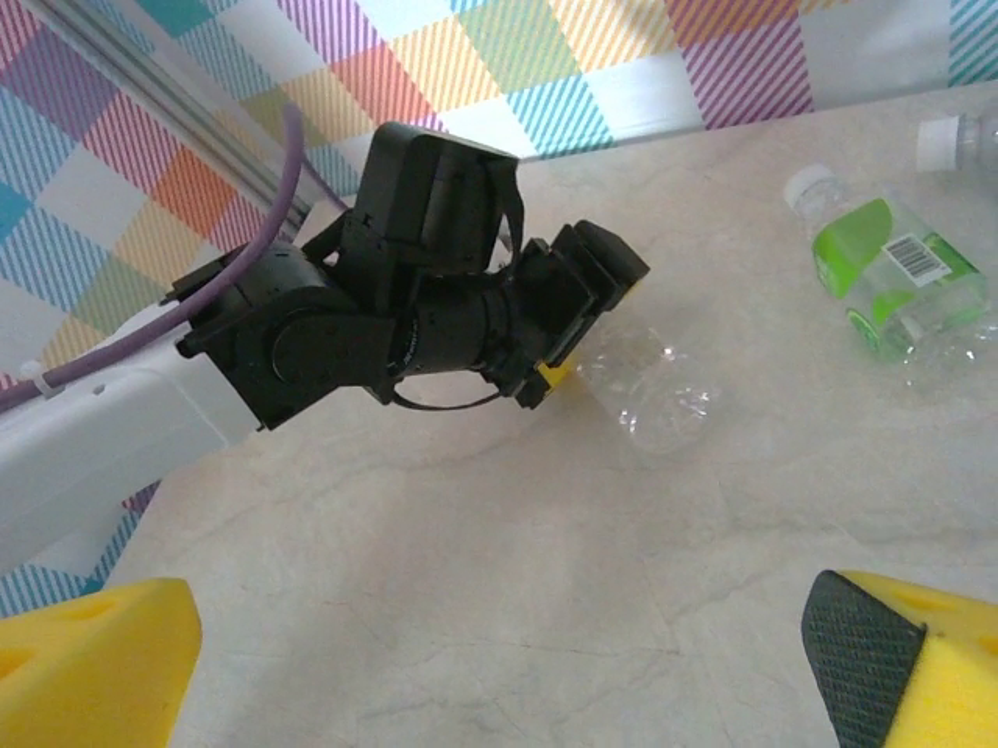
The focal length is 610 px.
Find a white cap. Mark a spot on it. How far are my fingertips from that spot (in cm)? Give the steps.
Where the fingertips would meet: pixel (501, 607), depth ≈ 9.3 cm
White cap: pixel (937, 136), depth ≈ 36.9 cm
Forward = object depth − fingertip depth = 36.9 − 9.3 = 27.6 cm
Right of the fingertips ≈ 27.0 cm
Down from the fingertips ≈ -18.1 cm
Distance = √(forward² + right² + down²) = √(27.6² + 27.0² + (-18.1)²) = 42.6 cm
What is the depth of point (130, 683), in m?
0.077
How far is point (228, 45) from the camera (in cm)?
65.8
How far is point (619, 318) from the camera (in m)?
0.484
